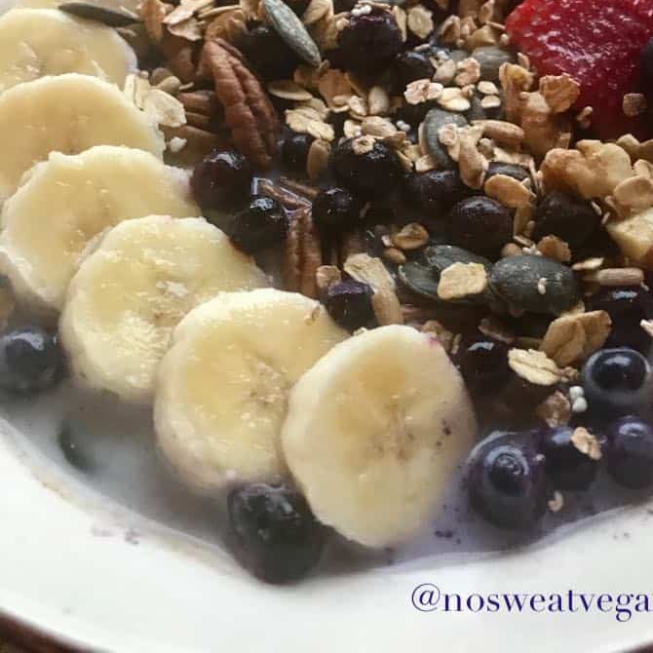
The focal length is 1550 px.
**Quick check: width of the pumpkin seed near <534, 284>? Measure in centimetres. A rough figure will do. Say it as you would aloud.**
One centimetre.

**Tell me how far into the scene the pumpkin seed near <534, 284> sits, measured from the camera. Measure in centimetres. A rough figure will do. Say it as you would aloud.**
Twenty-four centimetres.

**Quick one: is the banana slice near <379, 435> under 2 centimetres wide?**
No.

**Am I right that the blueberry near <274, 532> is wider than 4 centimetres?**
No.

